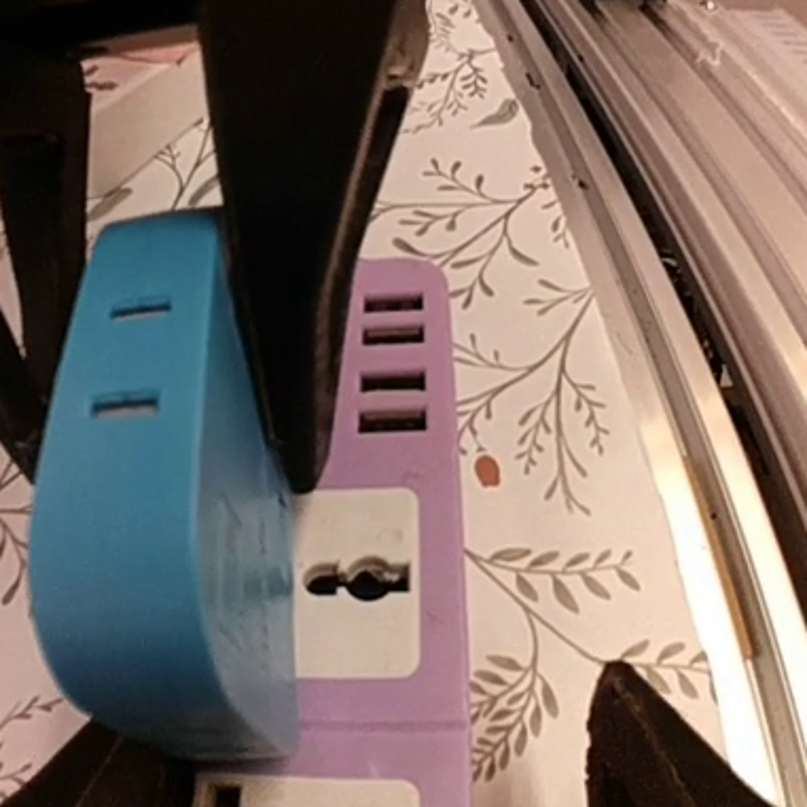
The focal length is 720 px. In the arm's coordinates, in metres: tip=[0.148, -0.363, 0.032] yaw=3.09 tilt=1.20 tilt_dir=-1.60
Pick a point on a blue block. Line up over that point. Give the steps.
Blue block: at (159, 530)
Going straight down, the gripper lands at: (389, 710)
Offset right in the image ≈ -0.016 m
Offset up in the image ≈ 0.000 m
Image right, in the arm's axes = (cos(yaw), sin(yaw)) = (cos(3.09), sin(3.09)) = (-0.999, 0.052)
Image up, in the arm's axes = (-sin(yaw), cos(yaw)) = (-0.052, -0.999)
Move = offset right * image right + offset up * image up = -0.016 * (-0.999, 0.052) + 0.000 * (-0.052, -0.999) = (0.016, -0.001) m
Goal = tip + move = (0.148, -0.363) + (0.016, -0.001) = (0.164, -0.364) m
Distance to move = sqrt(0.016^2 + (-0.001)^2) = 0.016 m
Lined up before moving (within 0.02 m)? 0.016 < 0.02, so yes
